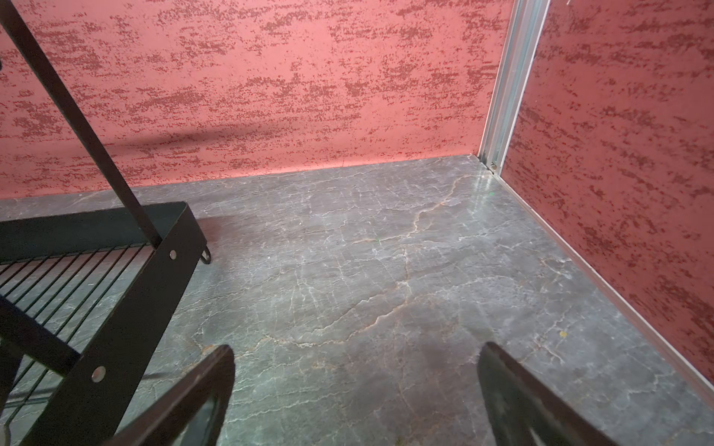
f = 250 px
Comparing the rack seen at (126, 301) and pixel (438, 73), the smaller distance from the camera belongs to the rack seen at (126, 301).
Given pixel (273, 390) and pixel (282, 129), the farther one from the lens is pixel (282, 129).
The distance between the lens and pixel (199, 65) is 37.2 centimetres.
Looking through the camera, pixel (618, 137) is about 26.5 centimetres away.
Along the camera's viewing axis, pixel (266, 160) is 46.6 centimetres out.
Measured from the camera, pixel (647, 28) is 23.1 centimetres away.
